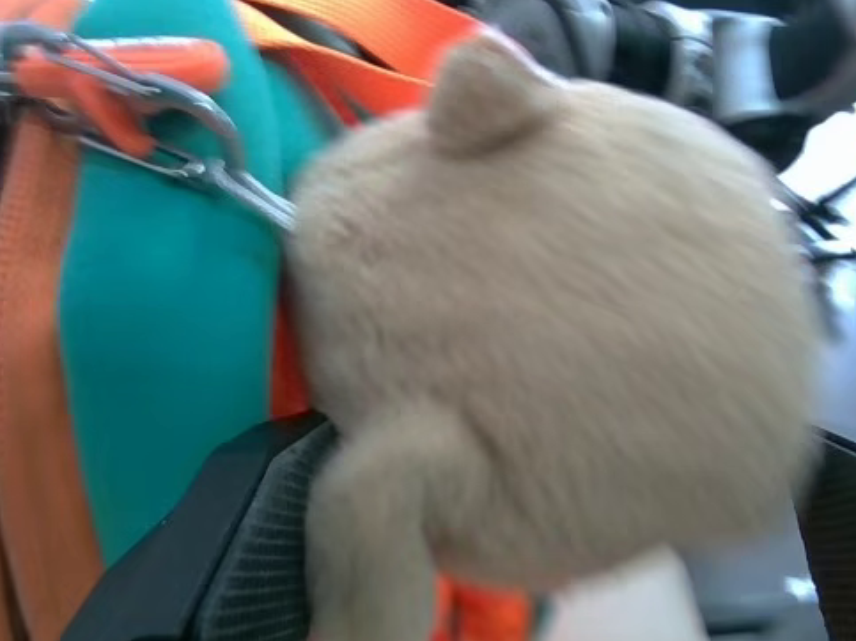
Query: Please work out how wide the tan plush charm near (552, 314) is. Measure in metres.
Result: 0.066
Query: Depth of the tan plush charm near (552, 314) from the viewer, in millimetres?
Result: 85
